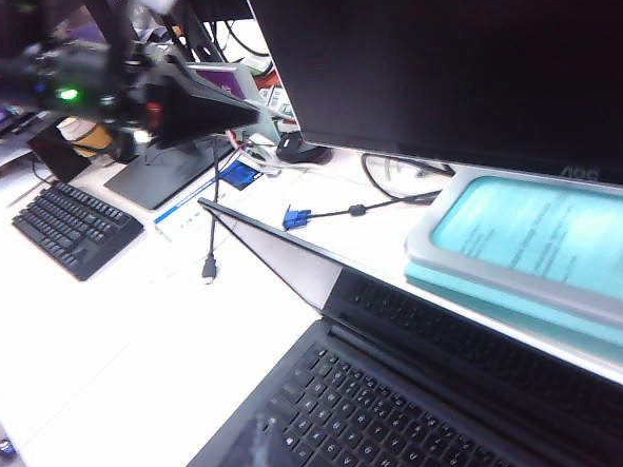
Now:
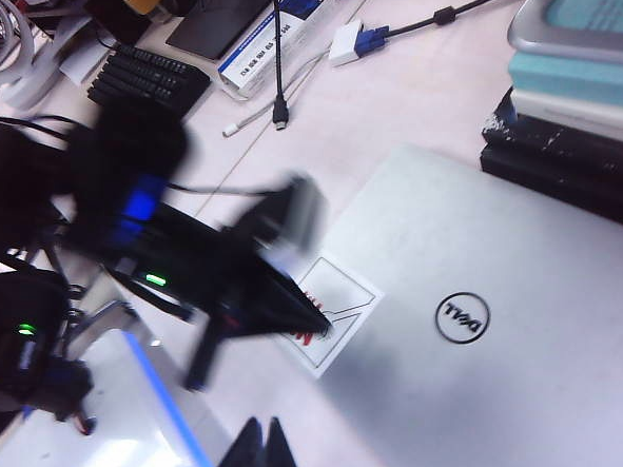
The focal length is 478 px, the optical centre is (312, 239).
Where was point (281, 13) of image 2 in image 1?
[221, 181]
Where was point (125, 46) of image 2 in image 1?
[62, 184]
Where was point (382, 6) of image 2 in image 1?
[306, 192]
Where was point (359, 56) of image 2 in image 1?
[286, 229]
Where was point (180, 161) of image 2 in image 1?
moved
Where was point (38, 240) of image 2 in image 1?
moved
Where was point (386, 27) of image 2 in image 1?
[309, 211]
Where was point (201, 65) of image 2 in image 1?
[137, 214]
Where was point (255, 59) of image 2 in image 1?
[191, 218]
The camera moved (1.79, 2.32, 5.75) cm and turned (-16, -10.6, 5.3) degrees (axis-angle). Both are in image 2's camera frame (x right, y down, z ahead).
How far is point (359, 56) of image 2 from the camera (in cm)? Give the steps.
Match in image 1: (286, 229)
Lens distortion: small
Without the rotation = (286, 229) rotated by (16, 10.6, -5.3) degrees = (369, 89)
Shift in y = 89 - 56 = 33 px
Pixels from centre = 89 - 239 = -150 px
Depth = (focal length * move down - pixels from centre * move ahead) / shift = (478 * 2.32 - (-150) * 5.75) / 33 = (1108.96 - (-862.5)) / 33 = 1971.46 / 33 = 59.7 cm
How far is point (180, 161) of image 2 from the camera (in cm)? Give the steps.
Match in image 1: it moved, so can't triangulate
Estimated depth ~ 27.3 cm
